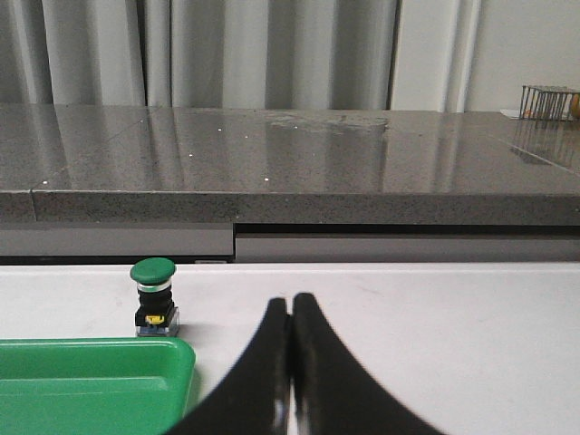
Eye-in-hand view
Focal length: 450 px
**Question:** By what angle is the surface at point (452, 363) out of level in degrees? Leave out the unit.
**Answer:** 0

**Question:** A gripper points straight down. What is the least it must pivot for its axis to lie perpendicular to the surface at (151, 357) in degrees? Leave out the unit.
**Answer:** 67

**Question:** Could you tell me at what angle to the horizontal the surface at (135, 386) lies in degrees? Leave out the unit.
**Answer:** 1

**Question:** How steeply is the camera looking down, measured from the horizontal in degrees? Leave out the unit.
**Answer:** 23

